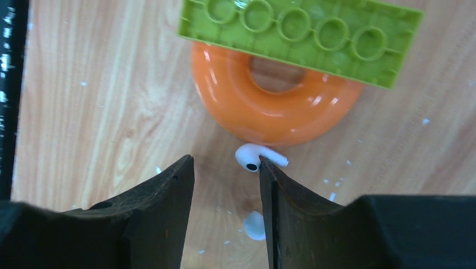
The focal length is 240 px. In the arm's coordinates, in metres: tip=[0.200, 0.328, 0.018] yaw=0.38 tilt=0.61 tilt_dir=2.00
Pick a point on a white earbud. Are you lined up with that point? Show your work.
White earbud: pixel (248, 153)
Spot straight below the gripper: (226, 159)
Gap right in the image ≈ 0.014 m
Gap up in the image ≈ 0.005 m
Image right, in the arm's axes = (cos(yaw), sin(yaw)) = (cos(0.38), sin(0.38)) = (0.929, 0.371)
Image up, in the arm's axes = (-sin(yaw), cos(yaw)) = (-0.371, 0.929)
Move = gap right · image right + gap up · image up = 0.014 · (0.929, 0.371) + 0.005 · (-0.371, 0.929) = (0.011, 0.010) m
Target = tip + move = (0.200, 0.328) + (0.011, 0.010) = (0.211, 0.338) m
Length of the move = √(0.011² + 0.010²) = 0.015 m
Lined up (within 0.02 m)? 0.015 < 0.02, so yes
